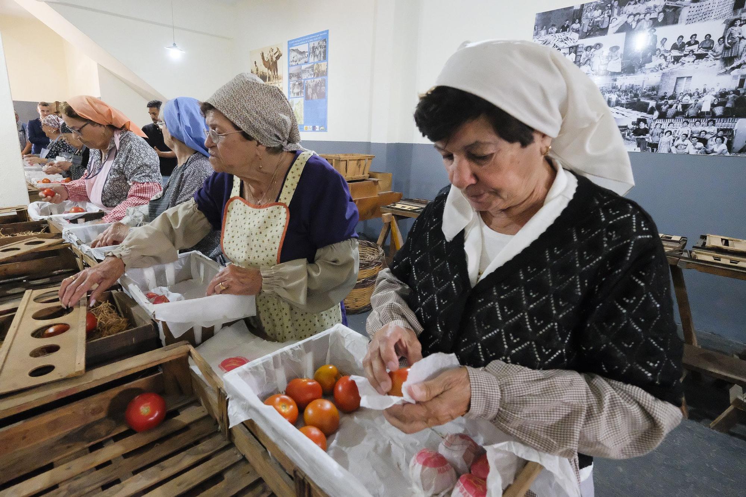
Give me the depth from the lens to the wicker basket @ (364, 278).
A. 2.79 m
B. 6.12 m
A.
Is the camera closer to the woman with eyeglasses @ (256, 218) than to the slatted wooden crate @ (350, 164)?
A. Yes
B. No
A.
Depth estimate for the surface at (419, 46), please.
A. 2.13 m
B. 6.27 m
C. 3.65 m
C.
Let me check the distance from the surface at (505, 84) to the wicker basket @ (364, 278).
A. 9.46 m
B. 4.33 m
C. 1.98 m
C.
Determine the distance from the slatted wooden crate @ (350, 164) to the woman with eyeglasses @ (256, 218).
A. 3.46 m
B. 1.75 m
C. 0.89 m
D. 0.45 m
B.
